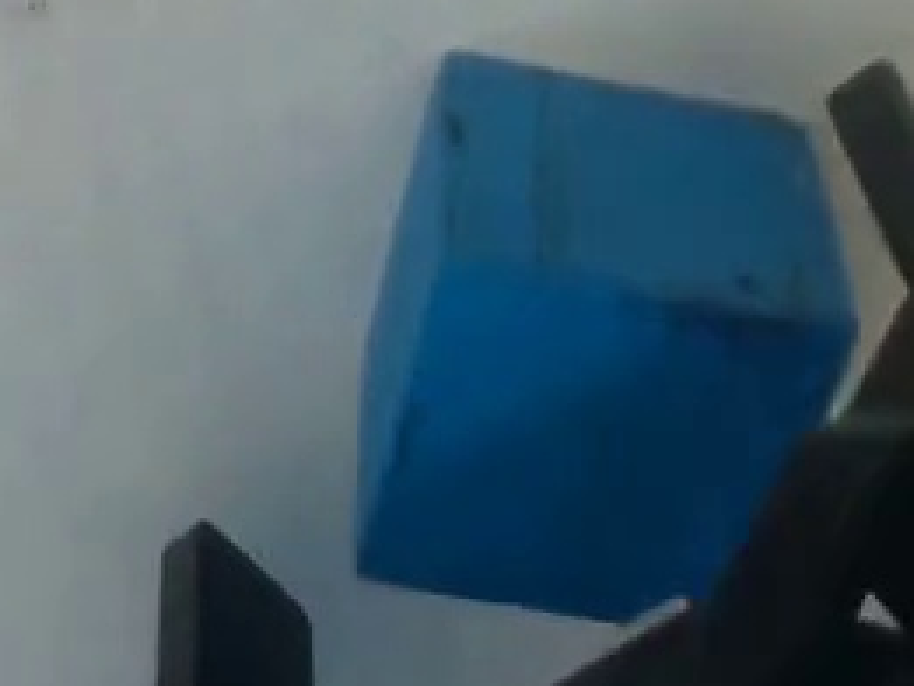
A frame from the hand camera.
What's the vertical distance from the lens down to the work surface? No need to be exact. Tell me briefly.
The camera is at 26 cm.
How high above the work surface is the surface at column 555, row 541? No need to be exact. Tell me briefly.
Its height is 5 cm.
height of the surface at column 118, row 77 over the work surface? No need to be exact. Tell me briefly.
Its height is 0 cm.
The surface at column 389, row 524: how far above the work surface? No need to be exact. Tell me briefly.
Its height is 5 cm.
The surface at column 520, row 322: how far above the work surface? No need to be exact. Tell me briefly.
It's 5 cm up.
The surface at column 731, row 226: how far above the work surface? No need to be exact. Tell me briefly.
It's 3 cm up.
